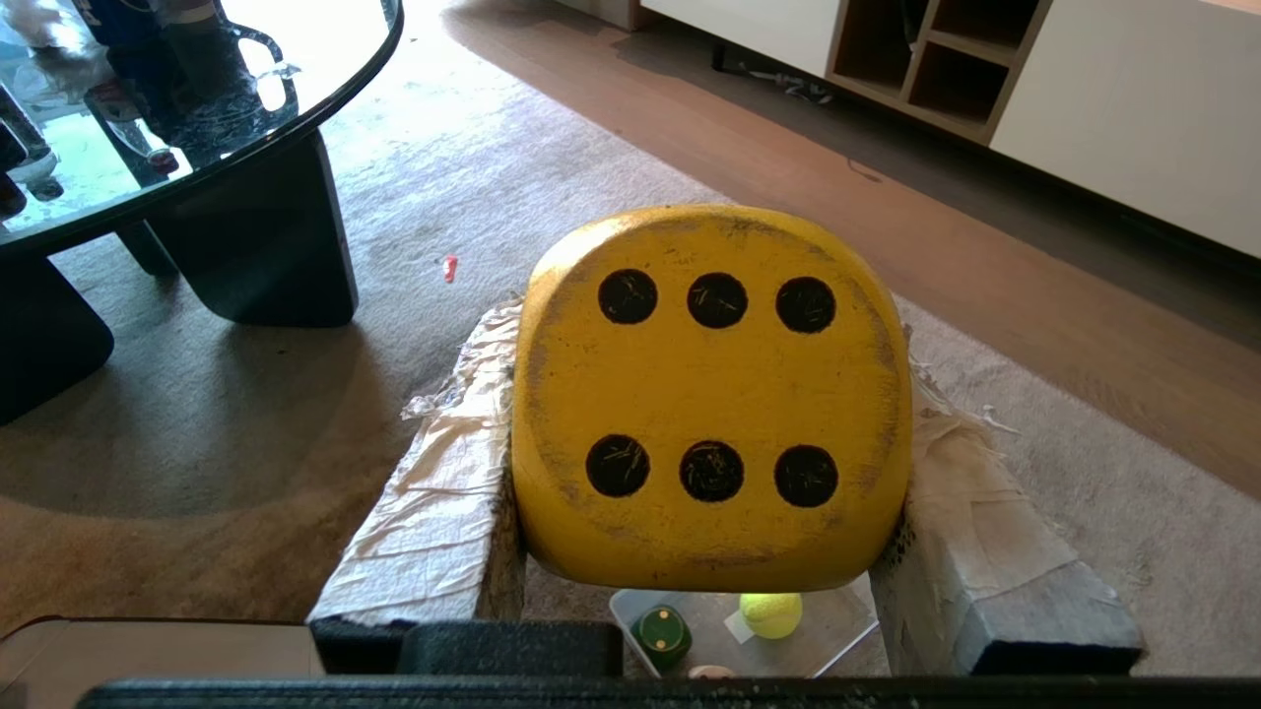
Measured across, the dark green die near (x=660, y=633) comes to 0.050 metres.
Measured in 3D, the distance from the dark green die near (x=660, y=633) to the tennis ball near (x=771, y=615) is 0.120 metres.
